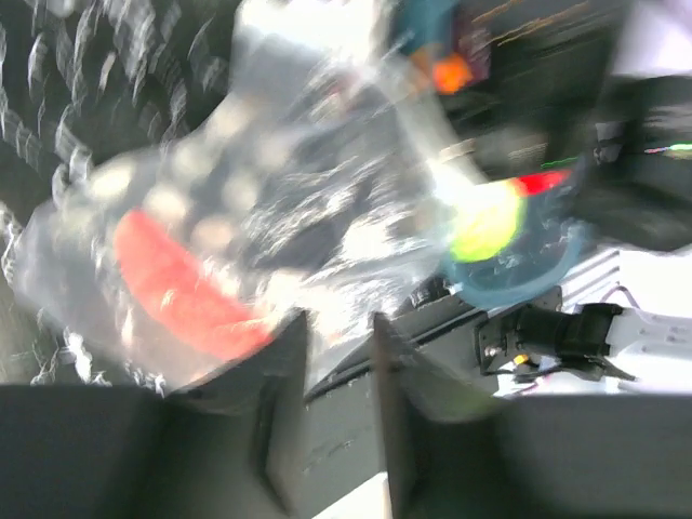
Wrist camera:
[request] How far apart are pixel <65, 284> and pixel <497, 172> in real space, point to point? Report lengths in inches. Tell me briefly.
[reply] Around 11.0 inches.
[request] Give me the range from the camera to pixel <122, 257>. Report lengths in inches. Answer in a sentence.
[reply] The camera is 11.4 inches from pixel <122, 257>.
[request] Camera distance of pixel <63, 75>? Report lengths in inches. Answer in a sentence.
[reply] I'd say 10.2 inches.
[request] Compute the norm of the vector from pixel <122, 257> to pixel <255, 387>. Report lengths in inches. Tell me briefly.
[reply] Around 9.9 inches, point to point.
